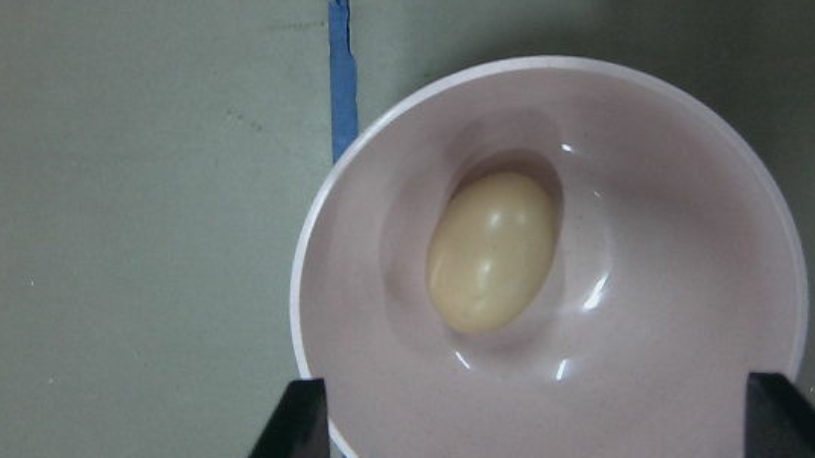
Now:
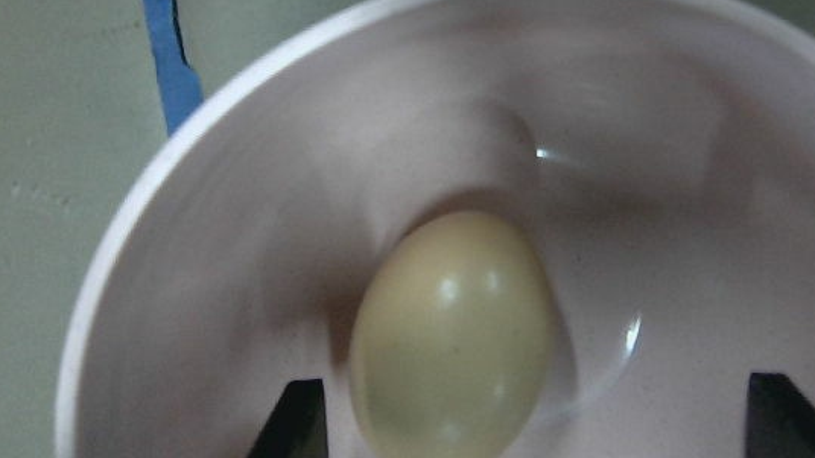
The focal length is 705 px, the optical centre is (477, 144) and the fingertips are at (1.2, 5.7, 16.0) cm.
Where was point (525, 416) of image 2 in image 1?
[527, 303]
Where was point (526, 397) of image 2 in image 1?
[530, 290]
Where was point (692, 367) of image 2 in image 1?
[640, 299]
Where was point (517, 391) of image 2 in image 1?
[526, 284]
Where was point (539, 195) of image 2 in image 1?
[559, 172]
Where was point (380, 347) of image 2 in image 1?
[450, 240]
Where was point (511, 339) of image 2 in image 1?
[528, 252]
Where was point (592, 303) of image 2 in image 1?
[583, 247]
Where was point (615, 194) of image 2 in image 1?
[608, 181]
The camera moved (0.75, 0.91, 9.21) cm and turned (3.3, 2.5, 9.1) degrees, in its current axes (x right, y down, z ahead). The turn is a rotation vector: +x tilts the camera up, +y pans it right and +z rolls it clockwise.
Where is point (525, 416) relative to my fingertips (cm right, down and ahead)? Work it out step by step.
In image 1: (527, 303)
Lens distortion: small
Without the rotation = (527, 303) rotated by (-3.3, -2.5, -9.1) degrees = (525, 338)
Disparity in y = 338 - 416 = -78 px
Pixels from centre = 338 - 144 = 194 px
Depth = (focal length × move down - pixels from centre × move ahead) / disparity = (705 × 0.91 - 194 × 9.21) / (-78) = (641.55 - 1786.74) / (-78) = -1145.19 / (-78) = 14.7 cm
Right of the camera = (x - centre x) × depth / focal length = (525 - 477) × 14.7 / 705 = 1.0 cm
Down from the camera = (y - centre y) × depth / focal length = (416 - 144) × 14.7 / 705 = 5.7 cm
From the fingertips = (right, down, depth) - fingertips = (1.0, 5.7, 14.7) - (1.2, 5.7, 16.0) = (-0.2, 0.0, -1.3) cm
Would closing now pinch that exact spot? yes
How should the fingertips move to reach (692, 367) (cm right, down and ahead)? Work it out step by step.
In image 1: (640, 299)
Lens distortion: small
Without the rotation = (640, 299) rotated by (-3.3, -2.5, -9.1) degrees = (636, 315)
Disparity in x = 636 - 692 = -56 px
Pixels from centre = 636 - 477 = 159 px
Depth = (focal length × move right - pixels from centre × move ahead) / disparity = (705 × 0.75 - 159 × 9.21) / (-56) = (528.75 - 1464.39) / (-56) = -935.64 / (-56) = 16.7 cm
Right of the camera = (x - centre x) × depth / focal length = (692 - 477) × 16.7 / 705 = 5.1 cm
Down from the camera = (y - centre y) × depth / focal length = (367 - 144) × 16.7 / 705 = 5.3 cm
From the fingertips = (right, down, depth) - fingertips = (5.1, 5.3, 16.7) - (1.2, 5.7, 16.0) = (3.9, -0.4, 0.7) cm
Would closing now pinch that exact spot? maybe
